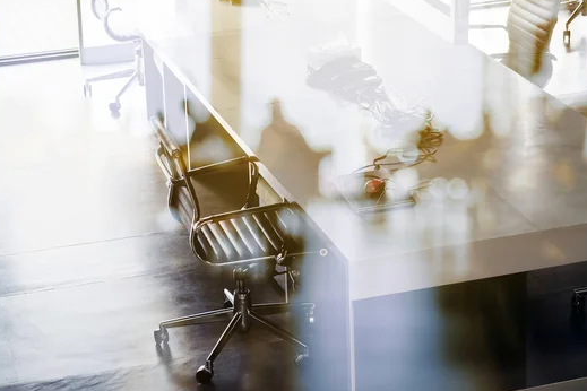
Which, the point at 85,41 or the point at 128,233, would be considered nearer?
the point at 128,233

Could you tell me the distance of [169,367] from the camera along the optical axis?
14.2 feet

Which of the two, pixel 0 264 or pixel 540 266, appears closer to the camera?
pixel 540 266

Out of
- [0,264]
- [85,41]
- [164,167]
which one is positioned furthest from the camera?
[85,41]

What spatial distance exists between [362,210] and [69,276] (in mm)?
1859

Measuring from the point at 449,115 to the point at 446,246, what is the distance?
1.06m

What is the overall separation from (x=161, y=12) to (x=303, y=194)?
232 cm

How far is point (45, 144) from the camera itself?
646 centimetres

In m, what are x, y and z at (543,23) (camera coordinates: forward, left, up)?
(5.28, -1.10, 0.76)

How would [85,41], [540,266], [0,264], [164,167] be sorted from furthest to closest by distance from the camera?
[85,41] → [0,264] → [164,167] → [540,266]

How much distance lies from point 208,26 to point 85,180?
1.05 m

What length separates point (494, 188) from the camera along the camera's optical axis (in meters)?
3.74

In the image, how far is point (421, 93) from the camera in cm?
461

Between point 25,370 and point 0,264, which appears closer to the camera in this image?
point 25,370

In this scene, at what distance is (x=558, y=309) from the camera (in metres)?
4.47

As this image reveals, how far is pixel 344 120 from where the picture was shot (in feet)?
14.4

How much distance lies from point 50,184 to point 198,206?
6.86ft

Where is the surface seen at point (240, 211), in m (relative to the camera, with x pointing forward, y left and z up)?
(4.03, 0.18, -0.06)

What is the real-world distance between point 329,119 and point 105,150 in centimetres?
225

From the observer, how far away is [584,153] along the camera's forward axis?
3986mm

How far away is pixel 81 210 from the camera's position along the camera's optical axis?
566 centimetres

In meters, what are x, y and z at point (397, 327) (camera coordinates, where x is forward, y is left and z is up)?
(3.91, -0.34, -0.43)

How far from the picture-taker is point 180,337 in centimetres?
456
